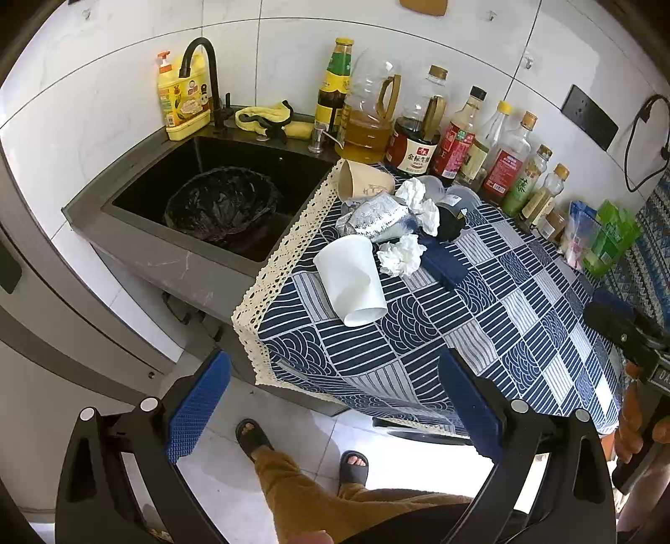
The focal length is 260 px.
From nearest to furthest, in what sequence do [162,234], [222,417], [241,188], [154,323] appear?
[162,234] < [241,188] < [154,323] < [222,417]

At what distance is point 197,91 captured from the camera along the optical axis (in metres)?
0.460

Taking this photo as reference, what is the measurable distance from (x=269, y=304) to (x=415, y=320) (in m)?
0.187

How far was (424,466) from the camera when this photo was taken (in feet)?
2.994

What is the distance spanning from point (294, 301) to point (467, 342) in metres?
0.240

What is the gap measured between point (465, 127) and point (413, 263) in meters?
0.329

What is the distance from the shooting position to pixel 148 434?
5.1cm

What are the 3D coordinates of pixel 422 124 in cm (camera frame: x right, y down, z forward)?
(16.7, -30.5, 42.1)

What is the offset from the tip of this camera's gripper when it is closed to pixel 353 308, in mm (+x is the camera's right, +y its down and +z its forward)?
(17, -4, 142)

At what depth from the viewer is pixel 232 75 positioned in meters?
0.503

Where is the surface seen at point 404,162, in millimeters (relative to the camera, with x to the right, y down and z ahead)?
(141, -244, 486)

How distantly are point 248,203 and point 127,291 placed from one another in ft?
1.469

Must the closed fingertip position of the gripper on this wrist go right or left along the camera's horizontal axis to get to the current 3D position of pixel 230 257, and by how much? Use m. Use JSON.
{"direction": "left", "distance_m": 0.147}

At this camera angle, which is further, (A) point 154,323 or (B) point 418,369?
(A) point 154,323

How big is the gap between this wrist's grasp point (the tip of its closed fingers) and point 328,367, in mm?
167

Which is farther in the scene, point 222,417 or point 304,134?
point 222,417

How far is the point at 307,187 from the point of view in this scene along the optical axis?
1.872ft

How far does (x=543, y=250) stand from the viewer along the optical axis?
482mm

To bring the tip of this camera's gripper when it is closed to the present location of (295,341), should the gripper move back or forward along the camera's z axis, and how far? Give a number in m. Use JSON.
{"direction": "forward", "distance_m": 0.154}

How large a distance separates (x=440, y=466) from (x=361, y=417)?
0.484 metres

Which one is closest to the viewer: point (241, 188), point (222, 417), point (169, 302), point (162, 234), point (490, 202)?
point (162, 234)

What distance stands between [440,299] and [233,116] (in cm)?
68.0

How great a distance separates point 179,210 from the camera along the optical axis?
48.6 cm

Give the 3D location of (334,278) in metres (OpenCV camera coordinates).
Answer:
(-0.003, -0.002, 0.296)

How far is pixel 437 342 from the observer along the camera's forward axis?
30.8 cm

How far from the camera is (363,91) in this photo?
0.421 meters

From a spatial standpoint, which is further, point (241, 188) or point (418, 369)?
point (241, 188)
